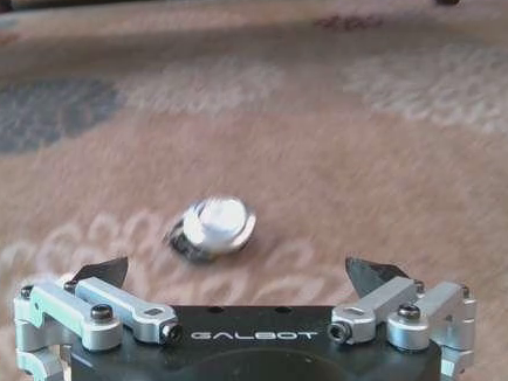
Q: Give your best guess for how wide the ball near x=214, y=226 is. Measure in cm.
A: Approximately 7.6 cm.
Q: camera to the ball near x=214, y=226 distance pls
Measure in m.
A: Maybe 0.424 m.
